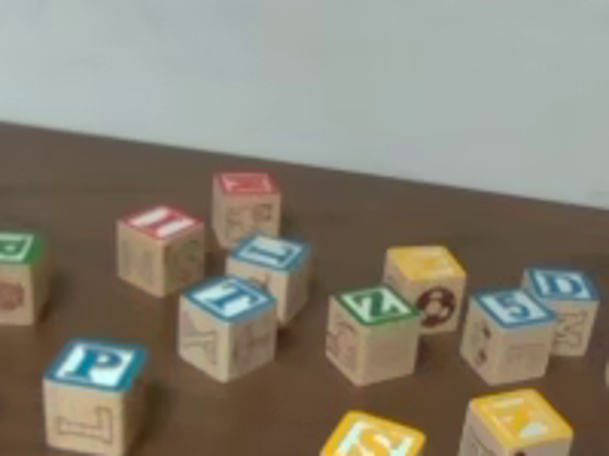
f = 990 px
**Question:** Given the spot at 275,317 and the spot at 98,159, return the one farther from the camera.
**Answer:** The spot at 98,159

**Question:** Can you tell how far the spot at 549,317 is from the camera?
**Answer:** 420 mm

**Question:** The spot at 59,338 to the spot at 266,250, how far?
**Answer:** 97 mm

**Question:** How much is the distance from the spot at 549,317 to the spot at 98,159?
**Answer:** 307 mm

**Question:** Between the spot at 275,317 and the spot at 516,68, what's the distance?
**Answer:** 249 mm

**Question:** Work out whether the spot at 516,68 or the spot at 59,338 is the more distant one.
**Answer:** The spot at 516,68

